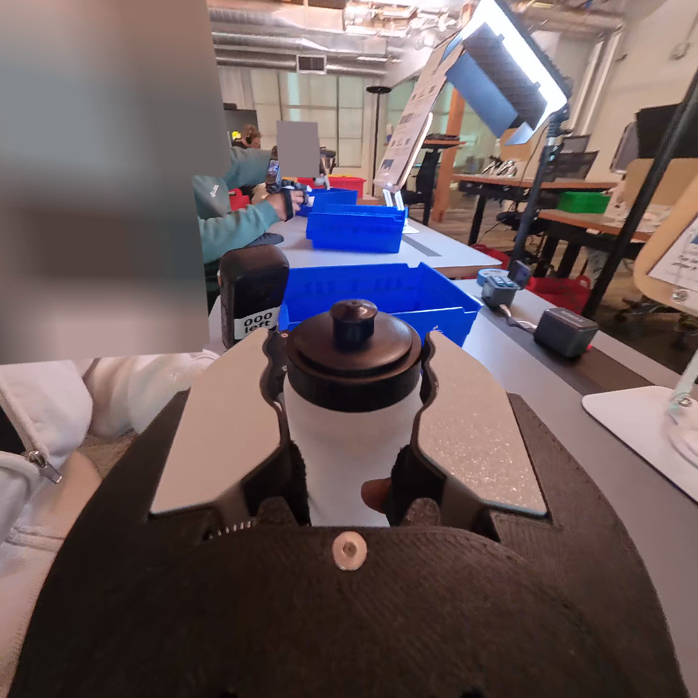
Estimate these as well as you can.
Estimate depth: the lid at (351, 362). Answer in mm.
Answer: It's about 121 millimeters away.
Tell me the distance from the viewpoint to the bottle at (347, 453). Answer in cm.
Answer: About 13.5 centimeters.
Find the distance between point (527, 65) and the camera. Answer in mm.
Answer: Its depth is about 616 millimeters.
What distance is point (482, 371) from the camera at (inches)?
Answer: Close to 3.9 inches.
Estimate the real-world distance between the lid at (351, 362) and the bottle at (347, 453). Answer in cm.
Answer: That's roughly 4.5 centimeters.
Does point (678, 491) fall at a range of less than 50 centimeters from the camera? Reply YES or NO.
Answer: YES
